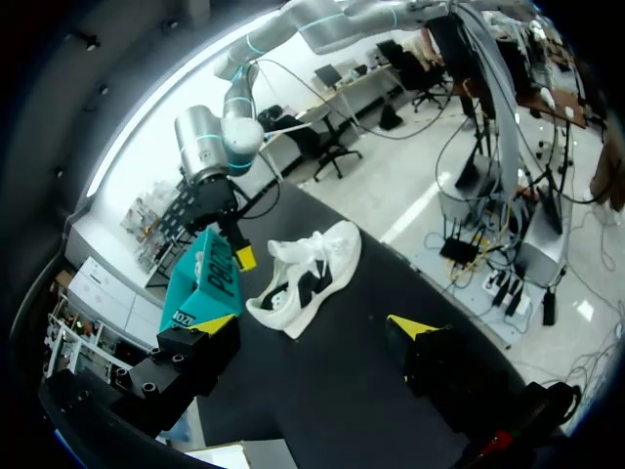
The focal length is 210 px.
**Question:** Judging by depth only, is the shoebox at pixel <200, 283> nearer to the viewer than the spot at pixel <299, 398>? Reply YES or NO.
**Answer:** NO

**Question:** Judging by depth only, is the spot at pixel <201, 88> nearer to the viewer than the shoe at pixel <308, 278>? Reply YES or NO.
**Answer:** NO

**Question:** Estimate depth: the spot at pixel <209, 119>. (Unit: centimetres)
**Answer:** Approx. 34.8 centimetres

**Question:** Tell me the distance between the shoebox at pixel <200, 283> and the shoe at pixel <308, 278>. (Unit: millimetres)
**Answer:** Approx. 320 millimetres

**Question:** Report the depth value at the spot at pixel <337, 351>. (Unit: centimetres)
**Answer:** Approx. 33.5 centimetres

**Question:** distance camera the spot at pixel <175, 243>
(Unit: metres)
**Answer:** Approx. 2.442 metres

